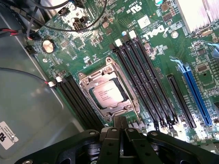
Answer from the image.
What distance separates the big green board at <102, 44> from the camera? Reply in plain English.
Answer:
It's about 7.8 inches away.
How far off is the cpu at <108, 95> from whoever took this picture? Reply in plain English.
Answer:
Maybe 8.6 inches.
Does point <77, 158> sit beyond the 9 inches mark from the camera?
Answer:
no
